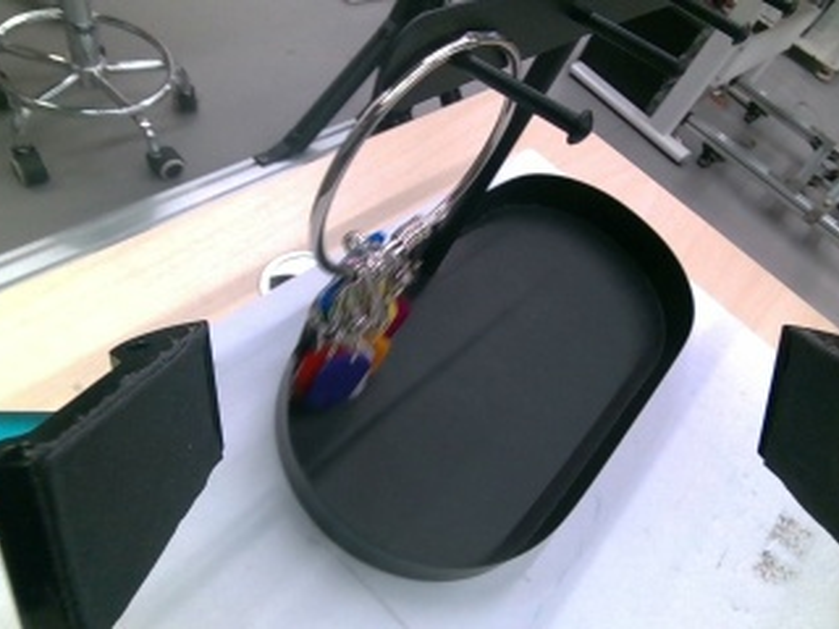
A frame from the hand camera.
Taking the hanging tags at (352, 342) as reference, does the tray at (651, 281) lie to the right or left of it in the picture? -> Right.
Relative to the camera, is the hanging tags at (352, 342) closer or farther than the tray at (651, 281)? -> Closer.
Is the tray at (651, 281) narrow enough for the jaws at an opening of 0.23 m? Answer yes or no. -> Yes.
